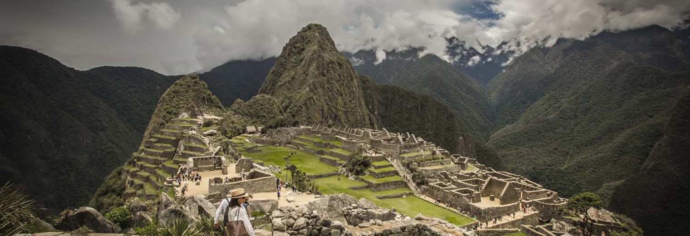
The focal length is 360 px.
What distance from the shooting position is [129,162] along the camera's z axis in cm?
4162

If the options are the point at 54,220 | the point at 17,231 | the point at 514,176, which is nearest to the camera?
the point at 17,231

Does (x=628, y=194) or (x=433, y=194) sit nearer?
(x=433, y=194)

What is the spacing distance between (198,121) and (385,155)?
26.1 meters

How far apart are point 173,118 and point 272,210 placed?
153 ft

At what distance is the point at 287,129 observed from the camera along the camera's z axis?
220 feet

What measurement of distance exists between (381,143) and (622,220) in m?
25.4

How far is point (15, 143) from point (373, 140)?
226 feet

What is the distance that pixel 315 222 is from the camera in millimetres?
9867

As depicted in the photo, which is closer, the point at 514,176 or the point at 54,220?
the point at 54,220

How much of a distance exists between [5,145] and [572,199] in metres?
89.4

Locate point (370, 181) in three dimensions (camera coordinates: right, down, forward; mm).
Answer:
(2552, 6346, 36281)

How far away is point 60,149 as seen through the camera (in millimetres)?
74562

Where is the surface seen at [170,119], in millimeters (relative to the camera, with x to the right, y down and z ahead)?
(-25906, 236, 54125)

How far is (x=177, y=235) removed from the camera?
7.96 m

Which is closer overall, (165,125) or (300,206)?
(300,206)

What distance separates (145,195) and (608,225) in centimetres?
3794

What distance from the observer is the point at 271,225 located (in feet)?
33.4

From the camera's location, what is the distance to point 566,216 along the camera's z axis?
3133 centimetres

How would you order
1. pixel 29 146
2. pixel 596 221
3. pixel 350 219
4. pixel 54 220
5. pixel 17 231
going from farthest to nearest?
pixel 29 146
pixel 596 221
pixel 54 220
pixel 350 219
pixel 17 231

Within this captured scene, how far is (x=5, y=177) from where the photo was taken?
195 feet

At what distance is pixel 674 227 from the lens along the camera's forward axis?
61.1 m

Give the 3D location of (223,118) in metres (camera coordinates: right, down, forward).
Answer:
(-20.57, 0.04, 61.53)
